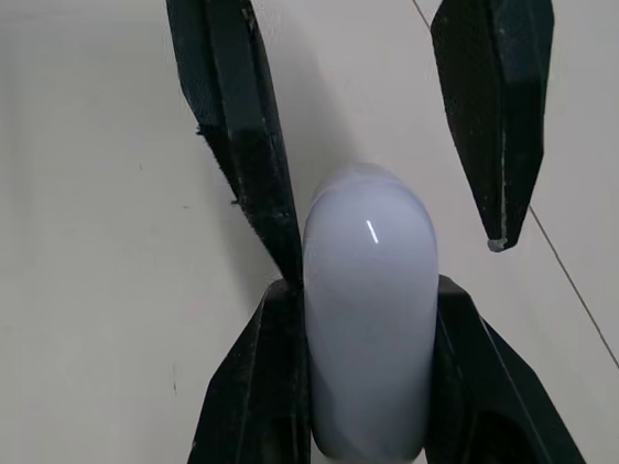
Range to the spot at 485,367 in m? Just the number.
0.060
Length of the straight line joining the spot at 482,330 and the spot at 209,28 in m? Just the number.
0.068
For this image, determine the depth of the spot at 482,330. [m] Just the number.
0.066
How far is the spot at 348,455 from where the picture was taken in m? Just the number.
0.068
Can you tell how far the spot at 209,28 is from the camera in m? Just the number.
0.075
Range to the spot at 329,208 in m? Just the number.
0.067
